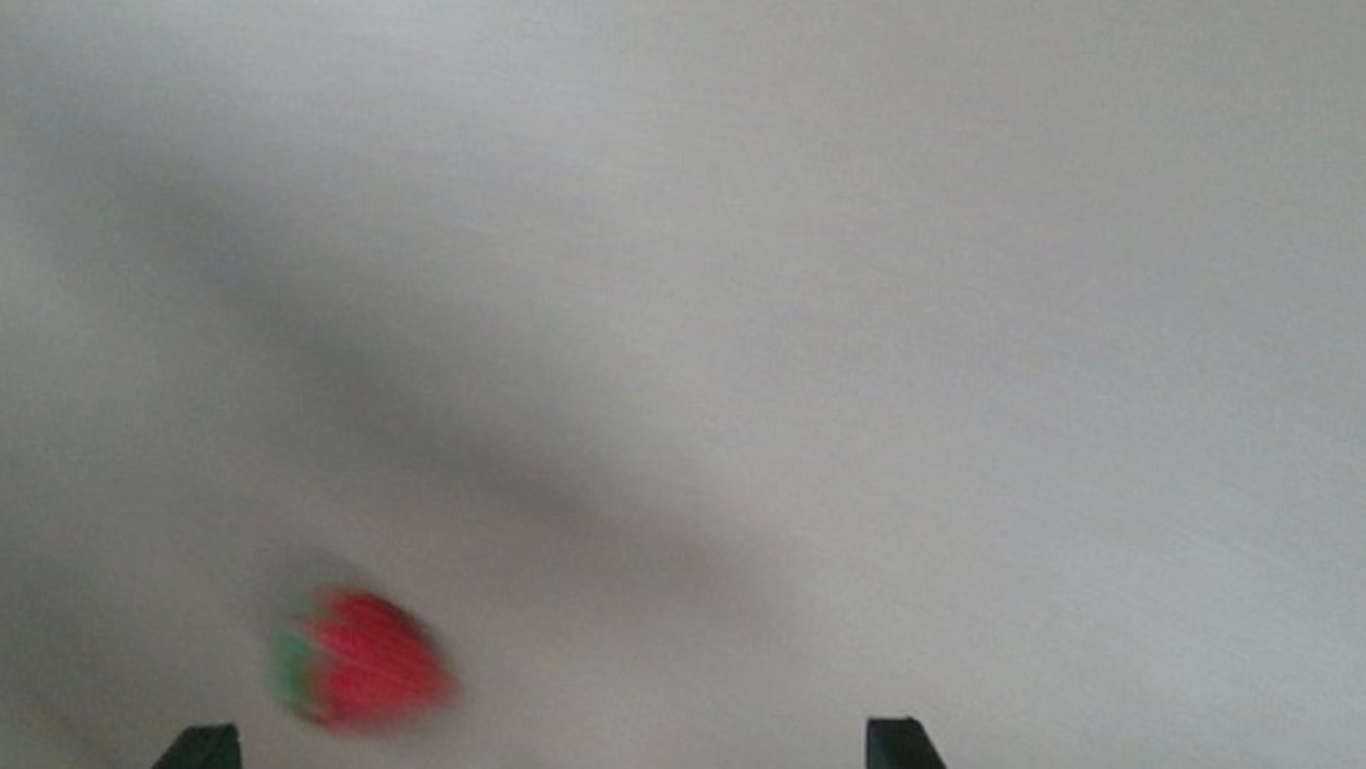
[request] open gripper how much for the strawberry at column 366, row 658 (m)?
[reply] I'd put it at 0.033 m.
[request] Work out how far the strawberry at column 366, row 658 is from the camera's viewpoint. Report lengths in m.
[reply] That's 0.236 m.
